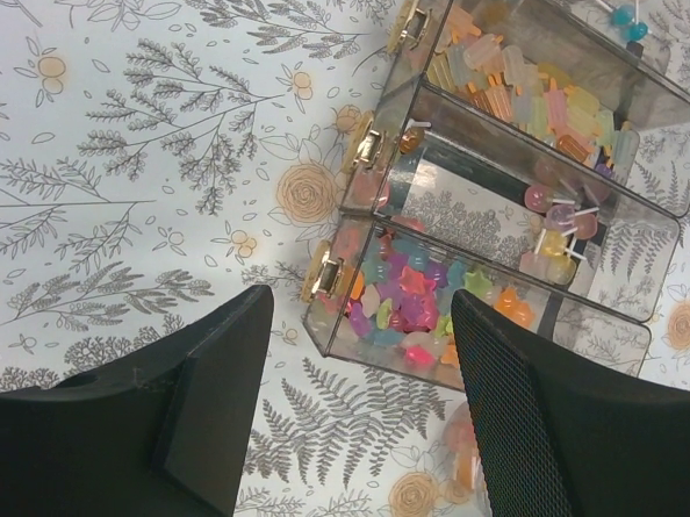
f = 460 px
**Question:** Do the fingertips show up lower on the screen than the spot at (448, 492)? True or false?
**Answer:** False.

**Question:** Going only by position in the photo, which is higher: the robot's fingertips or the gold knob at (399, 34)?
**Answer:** The gold knob at (399, 34).

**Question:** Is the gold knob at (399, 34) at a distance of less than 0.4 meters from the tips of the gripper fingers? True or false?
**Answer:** True.

